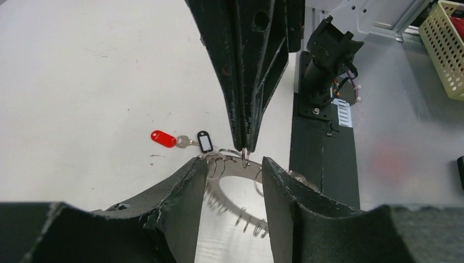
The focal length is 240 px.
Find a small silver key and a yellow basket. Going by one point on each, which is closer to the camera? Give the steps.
Small silver key: pixel (184, 142), depth ≈ 40.7 cm
Yellow basket: pixel (444, 43), depth ≈ 57.3 cm
Depths: 40.7 < 57.3
Closer: small silver key
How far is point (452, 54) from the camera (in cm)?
54.8
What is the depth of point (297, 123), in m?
0.457
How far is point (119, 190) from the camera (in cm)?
34.8
